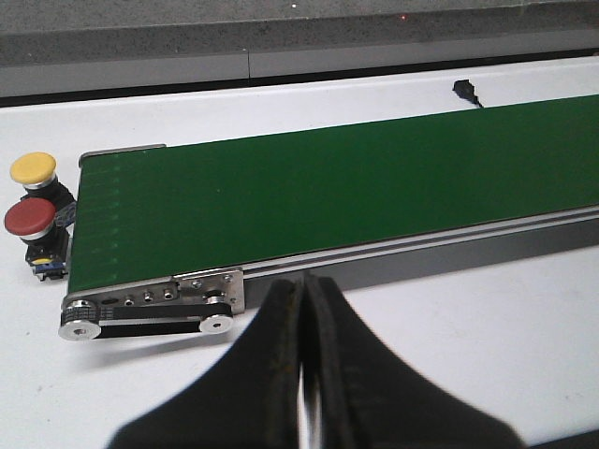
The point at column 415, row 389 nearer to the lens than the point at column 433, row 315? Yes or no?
yes
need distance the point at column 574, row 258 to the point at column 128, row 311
roughly 16.4 inches
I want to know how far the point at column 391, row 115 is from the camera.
roughly 23.6 inches
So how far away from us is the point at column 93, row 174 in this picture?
roughly 16.5 inches
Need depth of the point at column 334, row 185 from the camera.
roughly 16.6 inches
